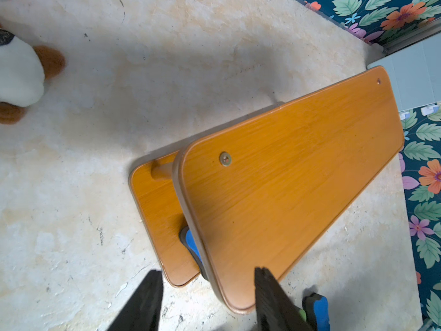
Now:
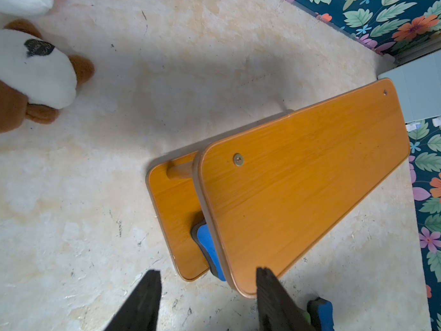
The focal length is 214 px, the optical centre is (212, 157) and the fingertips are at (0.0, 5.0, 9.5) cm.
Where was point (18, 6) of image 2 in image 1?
out of view
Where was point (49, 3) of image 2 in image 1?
out of view
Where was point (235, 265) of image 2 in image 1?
[225, 279]
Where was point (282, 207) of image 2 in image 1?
[276, 209]
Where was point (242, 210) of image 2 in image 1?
[232, 216]
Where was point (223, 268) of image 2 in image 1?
[211, 282]
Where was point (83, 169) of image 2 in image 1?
[57, 172]
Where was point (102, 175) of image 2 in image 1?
[79, 178]
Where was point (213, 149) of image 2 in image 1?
[195, 148]
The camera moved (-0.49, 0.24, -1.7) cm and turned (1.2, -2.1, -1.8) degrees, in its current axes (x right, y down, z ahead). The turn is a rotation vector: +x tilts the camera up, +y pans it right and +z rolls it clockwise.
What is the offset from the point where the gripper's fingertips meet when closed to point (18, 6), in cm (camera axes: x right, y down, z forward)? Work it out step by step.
Match in image 1: out of view, so can't triangulate
Estimated depth ≈ 18.2 cm
Right of the camera ≈ -16.6 cm
Down from the camera ≈ -12.1 cm
From the fingertips = (right, down, depth) - fingertips = (-16.6, -12.1, 18.2) - (0.0, 5.0, 9.5) = (-16.6, -17.1, 8.7) cm
Would the fingertips close on that exact spot? no
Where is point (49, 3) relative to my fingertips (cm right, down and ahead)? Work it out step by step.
Match in image 1: out of view, so can't triangulate
Estimated depth ≈ 19.2 cm
Right of the camera ≈ -14.6 cm
Down from the camera ≈ -13.0 cm
From the fingertips = (right, down, depth) - fingertips = (-14.6, -13.0, 19.2) - (0.0, 5.0, 9.5) = (-14.6, -18.0, 9.7) cm
Would the fingertips close on that exact spot? no
